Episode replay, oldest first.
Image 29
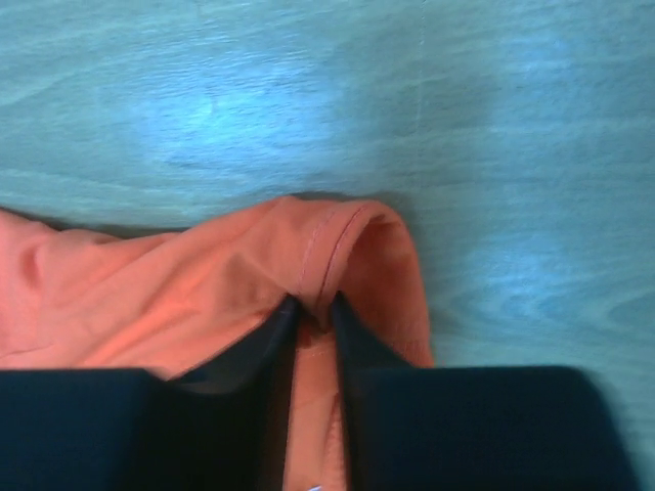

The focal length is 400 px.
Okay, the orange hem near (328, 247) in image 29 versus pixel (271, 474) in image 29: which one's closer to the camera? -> Pixel (271, 474) in image 29, by the look of it.
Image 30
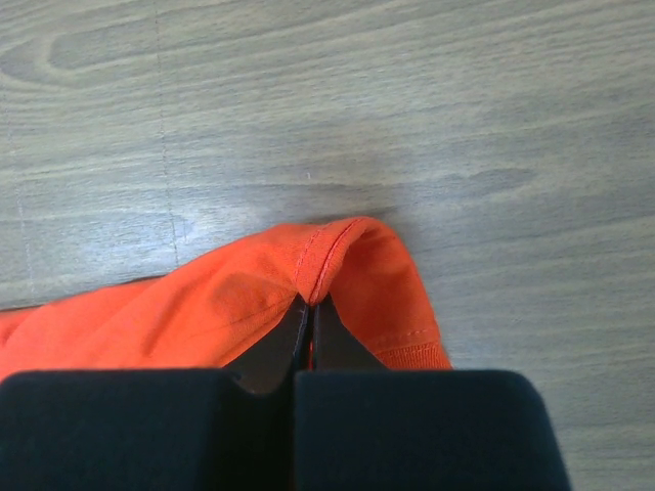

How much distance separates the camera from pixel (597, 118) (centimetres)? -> I'd say 14.6 cm.
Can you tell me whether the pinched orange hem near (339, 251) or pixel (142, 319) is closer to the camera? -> It's the pinched orange hem near (339, 251).
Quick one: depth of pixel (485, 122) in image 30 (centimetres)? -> Close to 15.0 cm.
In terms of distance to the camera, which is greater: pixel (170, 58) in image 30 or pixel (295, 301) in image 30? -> I think pixel (170, 58) in image 30.
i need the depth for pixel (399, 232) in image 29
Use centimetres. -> Maybe 13.3 cm.
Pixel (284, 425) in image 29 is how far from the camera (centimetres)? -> About 9.6 cm from the camera.
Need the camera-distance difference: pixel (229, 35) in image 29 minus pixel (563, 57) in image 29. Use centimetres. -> It's 2.1 cm farther away.
